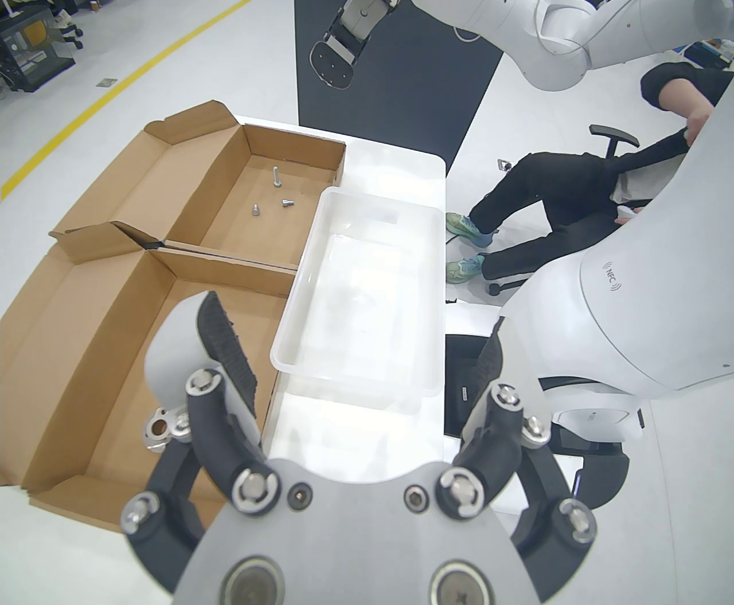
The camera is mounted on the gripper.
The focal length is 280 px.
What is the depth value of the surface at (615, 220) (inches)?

Its depth is about 35.4 in.

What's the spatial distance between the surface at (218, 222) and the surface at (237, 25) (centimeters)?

~350.6 cm

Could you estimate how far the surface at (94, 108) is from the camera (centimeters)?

Roughly 167.6 cm from the viewpoint.

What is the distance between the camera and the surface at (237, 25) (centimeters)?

Close to 254.1 cm.

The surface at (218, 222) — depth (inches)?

About 19.5 in.

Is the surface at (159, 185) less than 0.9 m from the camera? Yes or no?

Yes

